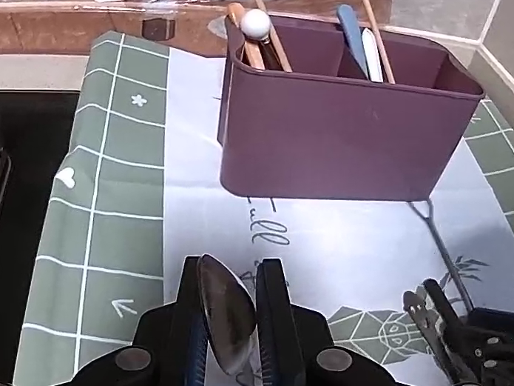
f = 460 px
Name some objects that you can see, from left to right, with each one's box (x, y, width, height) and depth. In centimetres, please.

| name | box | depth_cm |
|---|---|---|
| purple utensil holder | [217, 16, 267, 185] | 30.0 |
| blue handled utensil | [336, 4, 35, 75] | 33.2 |

